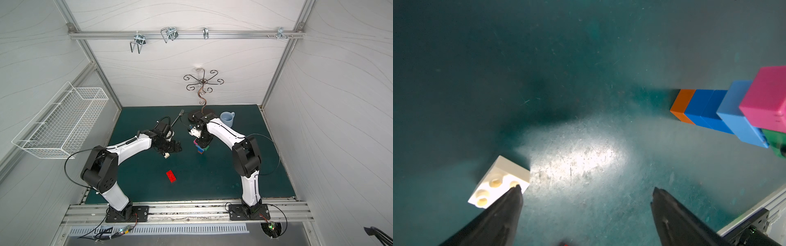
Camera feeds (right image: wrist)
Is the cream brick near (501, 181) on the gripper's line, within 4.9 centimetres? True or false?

false

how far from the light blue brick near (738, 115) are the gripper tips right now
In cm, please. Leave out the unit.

12.8

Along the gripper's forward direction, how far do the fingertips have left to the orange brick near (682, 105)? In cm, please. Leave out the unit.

9.2

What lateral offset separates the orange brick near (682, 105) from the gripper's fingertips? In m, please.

right by 0.114

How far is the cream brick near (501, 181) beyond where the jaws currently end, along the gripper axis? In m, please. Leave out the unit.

0.012

